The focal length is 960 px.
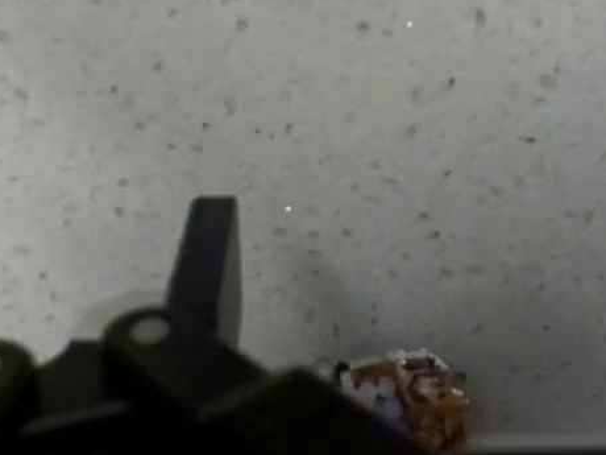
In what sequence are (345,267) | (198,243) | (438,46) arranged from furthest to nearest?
(345,267) → (438,46) → (198,243)

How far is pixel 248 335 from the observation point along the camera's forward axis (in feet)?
0.754

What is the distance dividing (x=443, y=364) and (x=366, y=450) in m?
0.143

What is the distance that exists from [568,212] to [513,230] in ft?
0.040

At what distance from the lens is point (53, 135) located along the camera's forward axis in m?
0.209

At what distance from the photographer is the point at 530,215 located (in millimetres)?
206

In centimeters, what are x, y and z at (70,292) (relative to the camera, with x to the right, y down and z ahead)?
(-5.4, 1.5, 22.9)

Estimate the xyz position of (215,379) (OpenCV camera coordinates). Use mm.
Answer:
(-9, 16, 104)

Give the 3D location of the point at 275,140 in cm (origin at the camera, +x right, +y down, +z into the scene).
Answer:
(-0.6, -1.9, 20.3)

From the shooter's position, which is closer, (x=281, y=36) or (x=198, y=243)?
(x=198, y=243)

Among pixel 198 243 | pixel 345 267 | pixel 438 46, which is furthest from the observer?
pixel 345 267

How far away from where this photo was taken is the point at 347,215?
211mm

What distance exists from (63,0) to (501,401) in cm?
13.4

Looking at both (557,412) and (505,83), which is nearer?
(505,83)

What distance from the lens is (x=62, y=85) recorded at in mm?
202

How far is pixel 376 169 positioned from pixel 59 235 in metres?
0.074

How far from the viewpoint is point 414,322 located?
223 mm

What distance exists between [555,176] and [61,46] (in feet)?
0.350

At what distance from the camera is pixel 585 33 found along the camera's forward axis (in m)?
0.184

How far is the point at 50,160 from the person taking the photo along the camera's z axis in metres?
0.212

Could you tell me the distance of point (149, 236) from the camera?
219 mm

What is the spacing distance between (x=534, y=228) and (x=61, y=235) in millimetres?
106
